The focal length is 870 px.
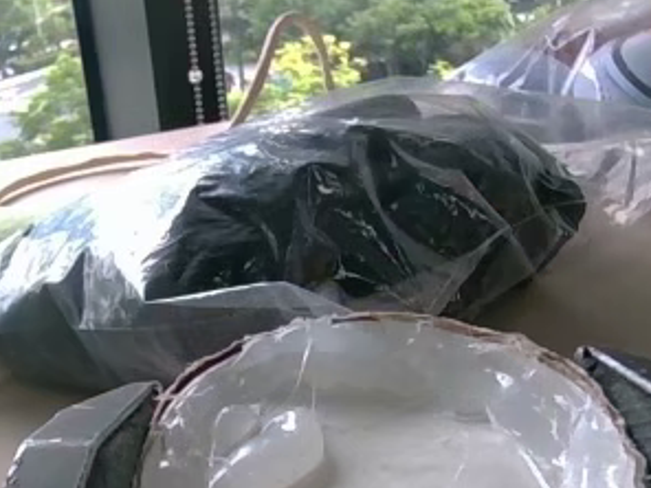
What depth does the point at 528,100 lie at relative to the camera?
0.35 meters

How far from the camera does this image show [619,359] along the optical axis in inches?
3.73

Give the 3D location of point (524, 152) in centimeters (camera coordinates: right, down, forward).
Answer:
(5.9, -2.6, 26.4)

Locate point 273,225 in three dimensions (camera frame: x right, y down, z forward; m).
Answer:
(-0.012, -0.004, 0.205)

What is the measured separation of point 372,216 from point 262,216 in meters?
0.03

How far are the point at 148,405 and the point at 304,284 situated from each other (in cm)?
11.0

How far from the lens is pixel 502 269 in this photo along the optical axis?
0.25 metres

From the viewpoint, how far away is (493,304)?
28.5 centimetres

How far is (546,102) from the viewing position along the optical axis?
351mm

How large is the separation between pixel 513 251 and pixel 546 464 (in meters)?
0.18

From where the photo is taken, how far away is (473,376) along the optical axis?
0.309 ft

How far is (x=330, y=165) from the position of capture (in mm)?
223

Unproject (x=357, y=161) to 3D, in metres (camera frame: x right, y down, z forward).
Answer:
(0.008, -0.020, 0.228)

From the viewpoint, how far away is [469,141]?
25.2 centimetres

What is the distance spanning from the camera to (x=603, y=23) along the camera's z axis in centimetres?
36.0
